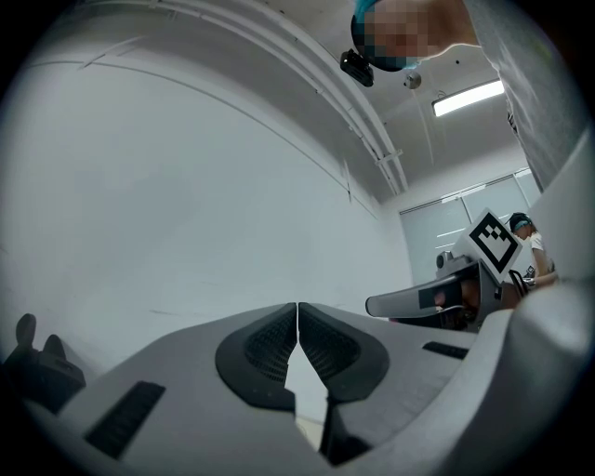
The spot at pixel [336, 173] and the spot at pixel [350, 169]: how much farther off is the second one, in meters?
0.42
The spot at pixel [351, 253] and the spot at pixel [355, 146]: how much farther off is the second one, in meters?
0.97
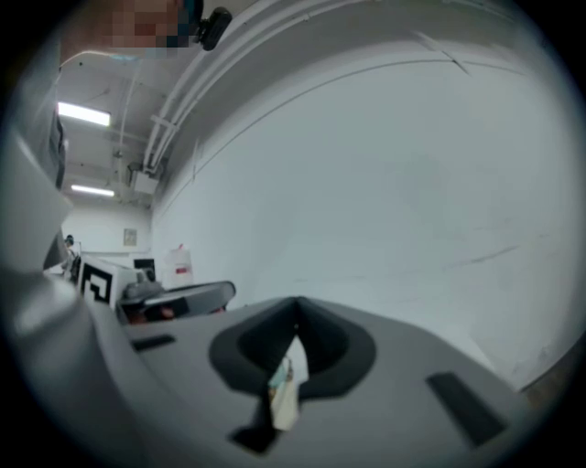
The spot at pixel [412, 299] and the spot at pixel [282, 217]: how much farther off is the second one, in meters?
0.30
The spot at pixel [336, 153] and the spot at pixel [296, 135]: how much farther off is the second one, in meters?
0.11
